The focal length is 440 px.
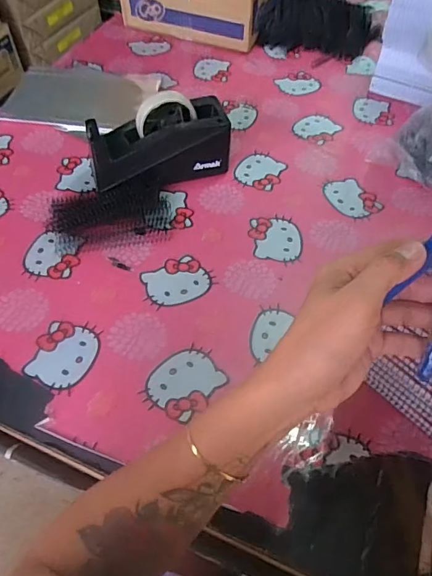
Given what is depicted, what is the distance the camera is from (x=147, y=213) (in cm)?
64.5

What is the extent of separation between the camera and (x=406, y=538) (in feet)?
1.337

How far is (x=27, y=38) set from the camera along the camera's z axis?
2.238 metres

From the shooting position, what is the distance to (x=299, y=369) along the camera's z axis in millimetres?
259

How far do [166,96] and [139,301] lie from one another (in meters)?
0.295

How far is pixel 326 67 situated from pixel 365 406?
28.12 inches

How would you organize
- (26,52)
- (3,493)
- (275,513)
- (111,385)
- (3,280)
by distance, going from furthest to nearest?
(26,52)
(3,493)
(3,280)
(111,385)
(275,513)

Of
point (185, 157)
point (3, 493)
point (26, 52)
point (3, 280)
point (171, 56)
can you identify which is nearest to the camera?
point (3, 280)

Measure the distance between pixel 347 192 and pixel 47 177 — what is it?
46.3 cm

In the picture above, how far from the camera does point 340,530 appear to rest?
1.358 ft

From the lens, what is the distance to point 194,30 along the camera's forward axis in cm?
94.1

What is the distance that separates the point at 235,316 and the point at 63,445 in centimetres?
23.8

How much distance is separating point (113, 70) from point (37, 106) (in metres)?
0.167

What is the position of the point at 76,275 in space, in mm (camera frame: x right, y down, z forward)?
(-182, -16, 580)

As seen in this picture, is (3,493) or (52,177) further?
(3,493)

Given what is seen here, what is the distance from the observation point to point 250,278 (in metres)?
0.579

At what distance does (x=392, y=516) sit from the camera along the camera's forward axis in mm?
418

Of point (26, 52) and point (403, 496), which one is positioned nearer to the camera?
point (403, 496)

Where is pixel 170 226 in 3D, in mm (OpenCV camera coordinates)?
(-66, -88, 634)

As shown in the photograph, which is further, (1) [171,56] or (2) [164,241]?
(1) [171,56]

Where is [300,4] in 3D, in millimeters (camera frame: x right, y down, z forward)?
(174, -581, 911)

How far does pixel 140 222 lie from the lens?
2.083 feet

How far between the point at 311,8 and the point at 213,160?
1.609 feet
